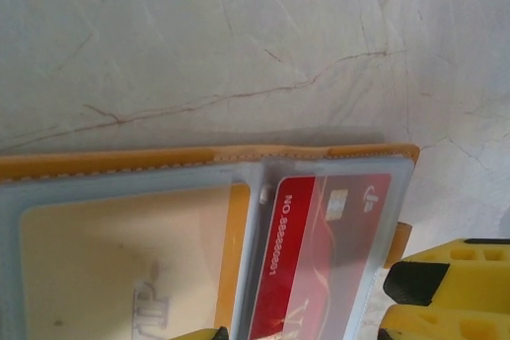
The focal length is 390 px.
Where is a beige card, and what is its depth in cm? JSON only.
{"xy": [122, 271], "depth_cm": 8.9}
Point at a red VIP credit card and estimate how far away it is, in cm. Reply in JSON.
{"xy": [327, 216], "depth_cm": 13.1}
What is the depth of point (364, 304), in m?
0.173
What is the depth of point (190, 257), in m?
0.101
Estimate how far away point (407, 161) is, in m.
0.151
